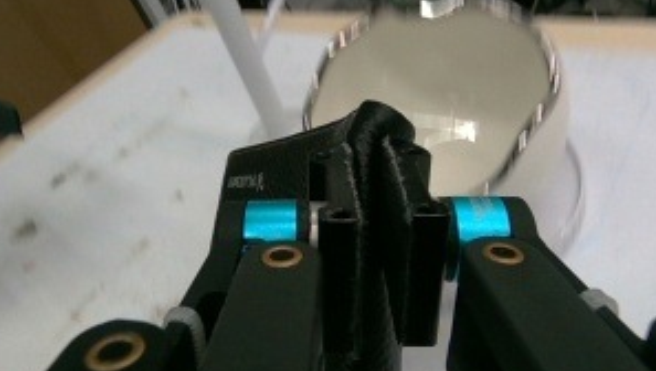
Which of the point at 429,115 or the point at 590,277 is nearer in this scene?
the point at 590,277

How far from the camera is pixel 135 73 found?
0.614 meters

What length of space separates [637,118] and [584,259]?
0.120 metres

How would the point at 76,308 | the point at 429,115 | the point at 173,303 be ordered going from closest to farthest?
the point at 429,115, the point at 173,303, the point at 76,308

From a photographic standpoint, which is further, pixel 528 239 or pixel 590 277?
pixel 590 277

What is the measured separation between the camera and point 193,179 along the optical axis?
1.337 feet

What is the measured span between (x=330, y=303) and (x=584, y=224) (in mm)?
224

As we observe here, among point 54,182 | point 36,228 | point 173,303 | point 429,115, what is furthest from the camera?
point 54,182

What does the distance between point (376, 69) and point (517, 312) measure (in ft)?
0.774

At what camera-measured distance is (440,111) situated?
0.285 m

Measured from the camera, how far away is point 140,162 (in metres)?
0.454

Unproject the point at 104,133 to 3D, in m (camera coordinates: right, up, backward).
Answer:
(-0.241, 0.056, -0.520)

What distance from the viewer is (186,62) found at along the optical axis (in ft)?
1.932

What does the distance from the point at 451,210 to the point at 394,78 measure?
0.207 meters

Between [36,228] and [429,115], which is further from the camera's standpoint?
[36,228]

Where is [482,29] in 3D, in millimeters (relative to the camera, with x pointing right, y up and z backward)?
(80, 80, -251)

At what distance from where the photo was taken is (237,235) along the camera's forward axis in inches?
3.49

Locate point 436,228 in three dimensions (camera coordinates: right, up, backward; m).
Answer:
(0.019, -0.008, -0.085)

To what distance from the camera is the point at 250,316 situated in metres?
0.061

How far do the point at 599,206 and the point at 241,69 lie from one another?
24.7 centimetres

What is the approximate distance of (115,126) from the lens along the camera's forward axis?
523 millimetres

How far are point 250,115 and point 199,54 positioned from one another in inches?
7.64

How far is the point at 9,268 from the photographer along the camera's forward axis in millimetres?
396
